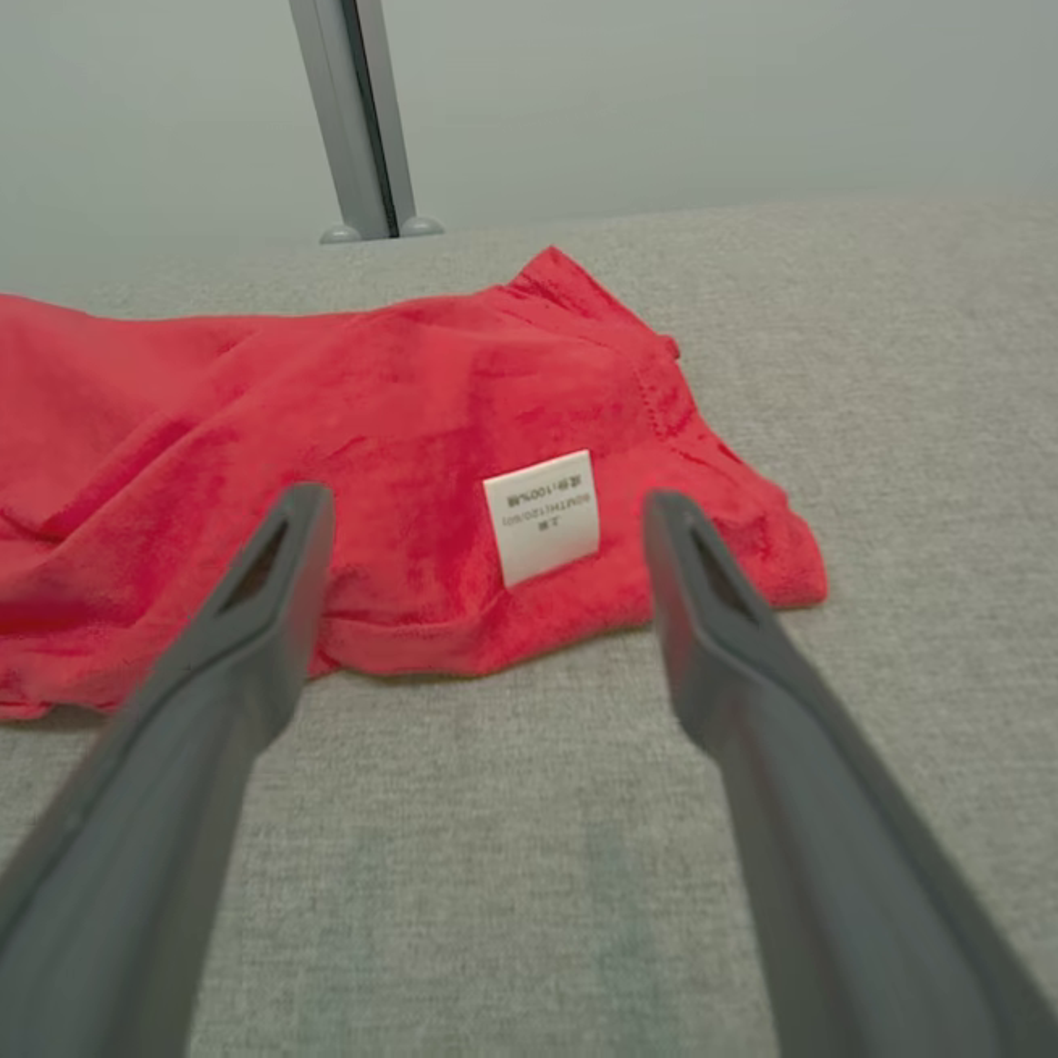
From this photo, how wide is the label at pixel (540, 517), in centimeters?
about 2.6 centimeters
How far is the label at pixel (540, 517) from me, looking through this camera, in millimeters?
about 183 millimeters
